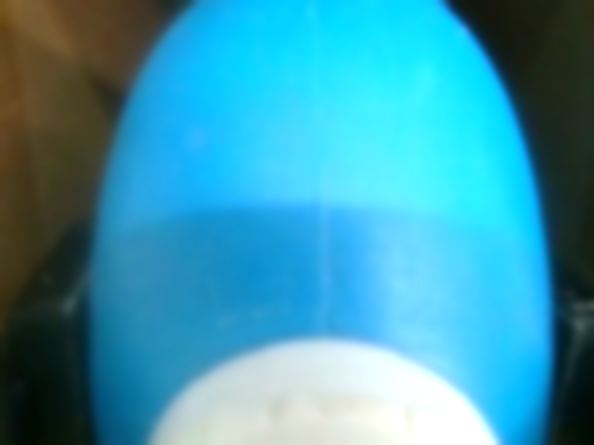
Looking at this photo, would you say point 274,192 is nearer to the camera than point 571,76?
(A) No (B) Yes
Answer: B
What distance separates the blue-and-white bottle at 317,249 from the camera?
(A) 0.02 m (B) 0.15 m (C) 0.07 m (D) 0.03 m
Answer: C
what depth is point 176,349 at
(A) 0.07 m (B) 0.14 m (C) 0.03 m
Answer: A
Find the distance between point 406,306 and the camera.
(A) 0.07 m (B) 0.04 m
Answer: A
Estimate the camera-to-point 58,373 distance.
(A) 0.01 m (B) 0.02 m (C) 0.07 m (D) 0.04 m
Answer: C
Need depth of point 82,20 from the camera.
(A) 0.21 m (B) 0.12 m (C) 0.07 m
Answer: B
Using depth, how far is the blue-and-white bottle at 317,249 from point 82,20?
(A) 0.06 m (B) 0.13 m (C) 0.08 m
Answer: C
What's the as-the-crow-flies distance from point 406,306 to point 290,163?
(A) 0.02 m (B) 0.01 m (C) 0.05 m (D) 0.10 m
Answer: A
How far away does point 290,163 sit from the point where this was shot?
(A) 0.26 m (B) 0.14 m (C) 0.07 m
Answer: C
